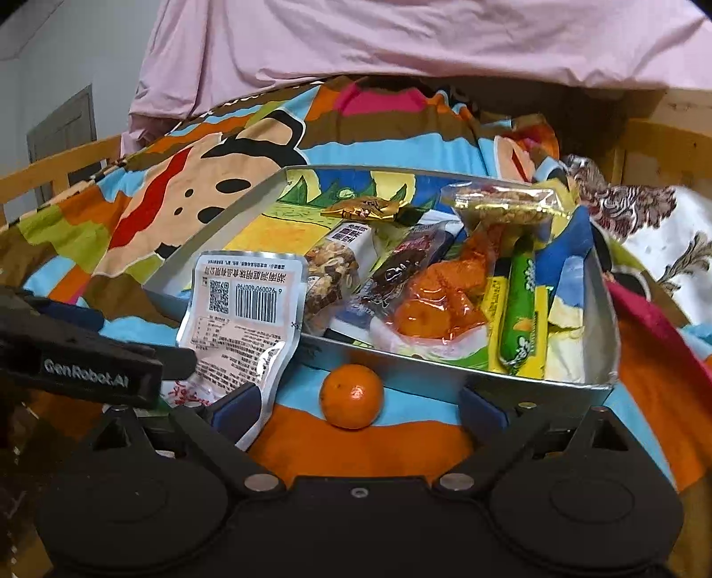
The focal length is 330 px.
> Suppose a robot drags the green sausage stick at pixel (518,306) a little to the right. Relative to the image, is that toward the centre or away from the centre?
away from the centre
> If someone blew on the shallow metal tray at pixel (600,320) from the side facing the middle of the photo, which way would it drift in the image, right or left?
right
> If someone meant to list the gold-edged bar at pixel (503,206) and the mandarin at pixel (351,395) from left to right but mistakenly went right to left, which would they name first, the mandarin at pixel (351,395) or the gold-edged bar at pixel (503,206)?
the gold-edged bar
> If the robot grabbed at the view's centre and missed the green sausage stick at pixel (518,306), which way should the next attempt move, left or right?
right
